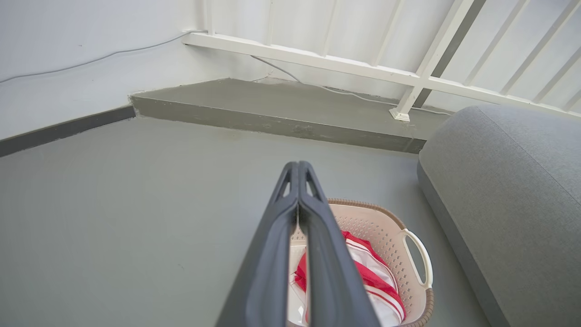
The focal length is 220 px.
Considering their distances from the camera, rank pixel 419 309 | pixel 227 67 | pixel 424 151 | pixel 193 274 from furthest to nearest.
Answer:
pixel 227 67 > pixel 424 151 > pixel 193 274 > pixel 419 309

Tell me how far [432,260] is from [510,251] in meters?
0.192

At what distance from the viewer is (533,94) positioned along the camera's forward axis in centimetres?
90.7

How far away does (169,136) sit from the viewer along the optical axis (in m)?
0.719

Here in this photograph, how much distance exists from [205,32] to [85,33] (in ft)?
1.074

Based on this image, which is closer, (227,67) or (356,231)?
(356,231)

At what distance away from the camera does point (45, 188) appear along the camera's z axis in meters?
0.512

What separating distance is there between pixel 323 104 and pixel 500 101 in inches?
29.32

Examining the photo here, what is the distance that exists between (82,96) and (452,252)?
1129 millimetres

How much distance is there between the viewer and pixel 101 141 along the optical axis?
0.651 m

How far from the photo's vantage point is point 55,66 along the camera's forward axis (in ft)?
1.734

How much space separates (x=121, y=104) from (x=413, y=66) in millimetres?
1207

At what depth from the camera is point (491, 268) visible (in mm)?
424

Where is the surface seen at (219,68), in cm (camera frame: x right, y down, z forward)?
(-28.2, -35.3, 88.3)

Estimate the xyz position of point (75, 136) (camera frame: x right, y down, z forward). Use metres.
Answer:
(-0.655, -0.060, 0.645)

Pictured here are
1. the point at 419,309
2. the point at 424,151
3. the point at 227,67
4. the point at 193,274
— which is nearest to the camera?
the point at 419,309

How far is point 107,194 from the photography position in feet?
1.751

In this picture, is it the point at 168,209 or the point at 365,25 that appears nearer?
the point at 168,209

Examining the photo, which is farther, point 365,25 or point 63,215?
point 365,25

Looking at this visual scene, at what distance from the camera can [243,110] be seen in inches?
30.40

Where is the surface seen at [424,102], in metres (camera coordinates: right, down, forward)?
(0.687, -0.271, 1.112)

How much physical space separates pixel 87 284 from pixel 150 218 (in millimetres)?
162

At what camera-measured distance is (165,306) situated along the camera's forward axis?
392mm
